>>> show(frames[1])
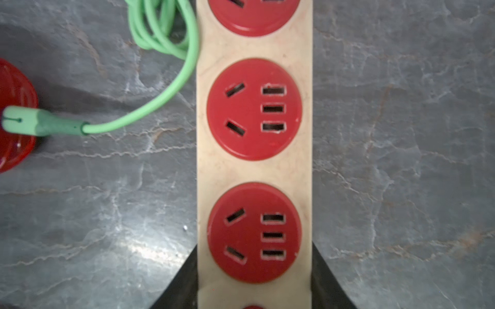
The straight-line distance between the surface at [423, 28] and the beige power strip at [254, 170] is 13.1 centimeters.
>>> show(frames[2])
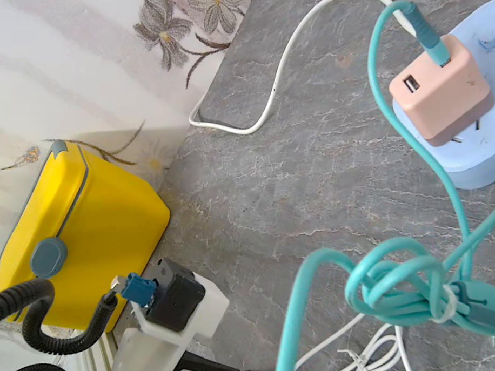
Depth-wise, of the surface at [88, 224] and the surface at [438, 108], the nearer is the surface at [438, 108].
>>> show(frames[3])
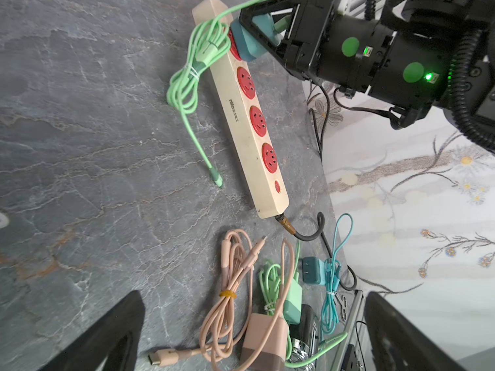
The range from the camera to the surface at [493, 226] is 48.9 centimeters.
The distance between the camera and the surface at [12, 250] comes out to 12.0 centimeters.
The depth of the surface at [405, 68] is 17.8 centimeters.
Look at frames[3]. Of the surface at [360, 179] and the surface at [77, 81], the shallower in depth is the surface at [77, 81].
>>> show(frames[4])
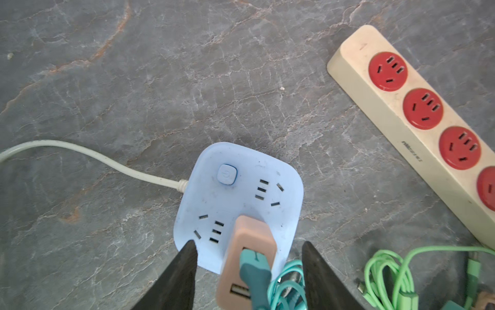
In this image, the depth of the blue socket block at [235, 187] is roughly 13.0 centimeters.
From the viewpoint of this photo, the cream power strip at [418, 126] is 15.4 centimeters away.
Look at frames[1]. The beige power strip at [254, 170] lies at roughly 6.7 centimeters from the camera.
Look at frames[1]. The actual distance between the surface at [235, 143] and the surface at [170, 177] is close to 5.2 centimeters.
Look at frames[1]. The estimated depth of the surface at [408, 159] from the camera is 10.3 centimeters.
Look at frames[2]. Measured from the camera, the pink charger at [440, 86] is 19.1 centimeters away.
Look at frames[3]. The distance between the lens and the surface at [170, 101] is 22.3 centimeters.
